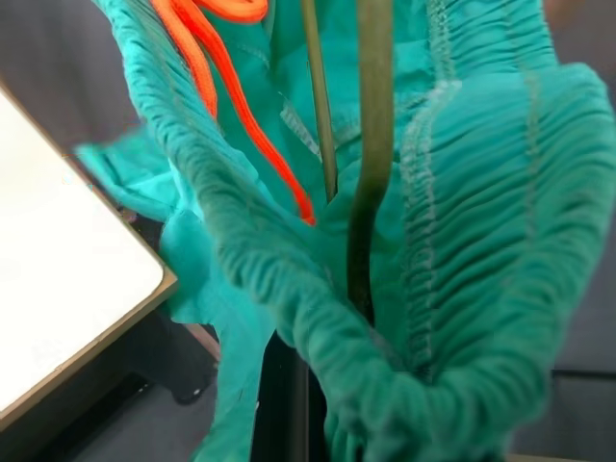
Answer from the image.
The picture puts the point at x=322, y=448 at a depth of 6.1 cm.
When the point at x=543, y=322 and the point at x=492, y=53 are compared by distance to the camera, the closer is the point at x=543, y=322.
Measured from the camera, the point at x=440, y=166 is 9.1 cm away.
In camera coordinates, the point at x=361, y=275 has a depth of 9.3 cm.
From the lens, the point at x=328, y=216 is about 11.7 cm away.
The vector from the point at x=322, y=448 to the point at x=328, y=216 has a length of 6.9 cm.
Judging by eye, the point at x=484, y=318 is 7.5 cm from the camera.
